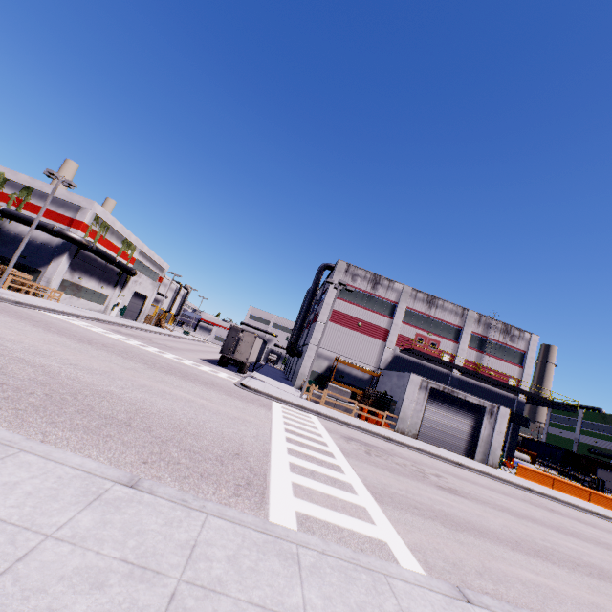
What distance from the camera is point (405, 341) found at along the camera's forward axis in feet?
112

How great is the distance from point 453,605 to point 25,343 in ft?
45.9

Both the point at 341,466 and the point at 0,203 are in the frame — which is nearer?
the point at 341,466

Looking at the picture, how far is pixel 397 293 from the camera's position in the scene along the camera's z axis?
34.9 m

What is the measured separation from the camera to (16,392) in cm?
653

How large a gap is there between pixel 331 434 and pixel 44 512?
13.1m

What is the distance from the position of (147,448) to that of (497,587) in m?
7.16

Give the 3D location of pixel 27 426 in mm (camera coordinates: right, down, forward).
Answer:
(-4811, 2088, 5281)

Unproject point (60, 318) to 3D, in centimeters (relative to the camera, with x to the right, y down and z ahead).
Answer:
(-1691, 89, 2109)

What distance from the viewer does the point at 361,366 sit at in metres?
31.6

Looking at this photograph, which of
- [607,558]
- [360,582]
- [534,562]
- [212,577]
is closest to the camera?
[212,577]

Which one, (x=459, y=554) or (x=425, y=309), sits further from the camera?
(x=425, y=309)

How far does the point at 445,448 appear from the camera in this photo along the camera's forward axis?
24953 mm

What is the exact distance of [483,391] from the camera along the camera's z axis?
34000 millimetres

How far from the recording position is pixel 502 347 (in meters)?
35.2

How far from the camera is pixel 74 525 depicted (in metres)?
3.14

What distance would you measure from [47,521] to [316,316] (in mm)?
34781

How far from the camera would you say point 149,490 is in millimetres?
4203

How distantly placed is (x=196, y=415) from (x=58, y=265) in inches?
1202

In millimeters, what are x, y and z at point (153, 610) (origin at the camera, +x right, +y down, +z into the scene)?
(-1270, 2537, 2549)

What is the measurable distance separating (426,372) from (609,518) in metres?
16.5

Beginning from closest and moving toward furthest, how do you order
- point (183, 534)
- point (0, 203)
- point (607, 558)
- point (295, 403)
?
point (183, 534), point (607, 558), point (295, 403), point (0, 203)
